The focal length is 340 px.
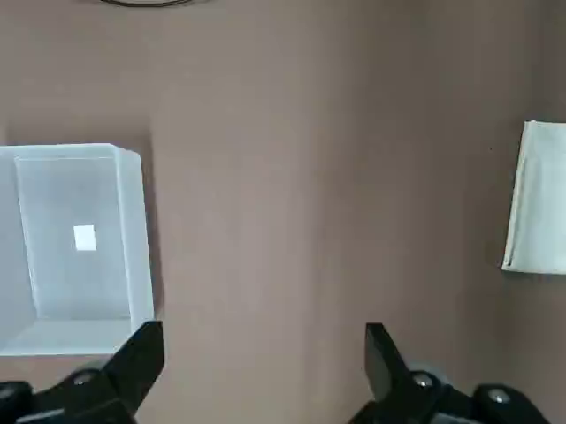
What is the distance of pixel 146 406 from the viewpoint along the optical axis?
655mm

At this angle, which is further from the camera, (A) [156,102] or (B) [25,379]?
(B) [25,379]

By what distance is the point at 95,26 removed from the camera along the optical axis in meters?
0.565

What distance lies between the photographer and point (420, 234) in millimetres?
602

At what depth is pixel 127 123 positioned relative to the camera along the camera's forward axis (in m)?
0.584

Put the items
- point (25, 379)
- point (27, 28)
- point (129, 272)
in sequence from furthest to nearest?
point (25, 379) → point (27, 28) → point (129, 272)

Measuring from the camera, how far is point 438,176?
0.588 meters

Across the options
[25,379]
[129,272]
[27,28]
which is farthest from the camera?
[25,379]

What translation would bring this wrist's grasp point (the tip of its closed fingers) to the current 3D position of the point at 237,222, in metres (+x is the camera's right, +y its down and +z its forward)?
(-0.074, -0.041, 0.448)

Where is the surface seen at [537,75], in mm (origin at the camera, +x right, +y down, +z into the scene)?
(419, -235, 564)

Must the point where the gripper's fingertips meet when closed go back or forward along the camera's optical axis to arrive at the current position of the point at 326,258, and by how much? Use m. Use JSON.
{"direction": "forward", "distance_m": 0.454}

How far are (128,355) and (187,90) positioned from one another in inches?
21.38

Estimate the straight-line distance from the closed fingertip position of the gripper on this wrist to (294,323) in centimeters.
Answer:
49.4

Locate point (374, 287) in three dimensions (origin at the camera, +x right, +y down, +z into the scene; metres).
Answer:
(0.162, 0.127, 0.616)

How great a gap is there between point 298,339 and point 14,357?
0.538 m

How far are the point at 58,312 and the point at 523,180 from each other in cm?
86.4

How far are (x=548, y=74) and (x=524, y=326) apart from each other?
1.443ft

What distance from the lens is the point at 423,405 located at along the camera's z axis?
8.5 cm

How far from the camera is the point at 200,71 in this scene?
0.572 meters

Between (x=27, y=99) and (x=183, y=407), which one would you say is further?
(x=183, y=407)

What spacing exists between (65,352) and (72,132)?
1.199 feet

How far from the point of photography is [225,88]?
0.575 m

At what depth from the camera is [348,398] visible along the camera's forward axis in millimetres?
645

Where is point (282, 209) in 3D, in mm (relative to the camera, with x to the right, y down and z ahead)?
(-3, -12, 600)

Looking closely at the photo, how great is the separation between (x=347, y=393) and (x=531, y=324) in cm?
35.9

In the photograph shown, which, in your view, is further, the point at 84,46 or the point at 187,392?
the point at 187,392

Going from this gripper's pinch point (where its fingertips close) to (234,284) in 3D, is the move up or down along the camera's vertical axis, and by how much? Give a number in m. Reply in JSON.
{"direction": "down", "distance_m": 0.072}
